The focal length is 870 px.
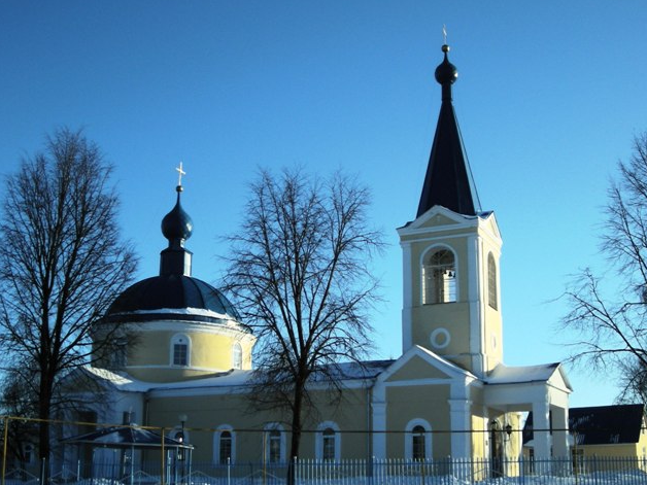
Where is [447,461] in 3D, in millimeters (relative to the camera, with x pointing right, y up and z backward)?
(3504, -6197, -24539)

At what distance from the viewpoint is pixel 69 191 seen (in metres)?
30.8

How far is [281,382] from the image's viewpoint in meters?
26.1

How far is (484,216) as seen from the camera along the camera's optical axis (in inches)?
1436

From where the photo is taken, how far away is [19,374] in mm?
30473

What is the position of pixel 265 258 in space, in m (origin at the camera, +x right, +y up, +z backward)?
(-1.76, -0.50, -26.22)

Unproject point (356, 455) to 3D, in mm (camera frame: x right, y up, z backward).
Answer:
(1345, -8569, -34858)

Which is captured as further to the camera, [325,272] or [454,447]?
[454,447]

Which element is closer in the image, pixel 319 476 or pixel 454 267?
pixel 319 476

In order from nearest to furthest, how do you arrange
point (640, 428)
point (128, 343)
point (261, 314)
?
point (261, 314) → point (128, 343) → point (640, 428)

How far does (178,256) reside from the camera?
46.7 meters

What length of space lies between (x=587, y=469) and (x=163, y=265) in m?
24.3

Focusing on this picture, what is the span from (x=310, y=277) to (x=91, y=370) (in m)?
18.5

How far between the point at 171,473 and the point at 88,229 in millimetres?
9970

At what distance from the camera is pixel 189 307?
4390 centimetres

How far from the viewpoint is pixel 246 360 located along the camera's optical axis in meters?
46.7

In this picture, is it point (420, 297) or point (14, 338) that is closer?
point (14, 338)

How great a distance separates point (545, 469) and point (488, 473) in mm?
2073

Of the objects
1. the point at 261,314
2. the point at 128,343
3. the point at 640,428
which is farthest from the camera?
the point at 640,428

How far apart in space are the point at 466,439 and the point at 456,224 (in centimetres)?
893

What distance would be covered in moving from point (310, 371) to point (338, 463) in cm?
291

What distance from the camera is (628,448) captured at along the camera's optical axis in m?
55.6

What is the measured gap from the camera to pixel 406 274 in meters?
36.9
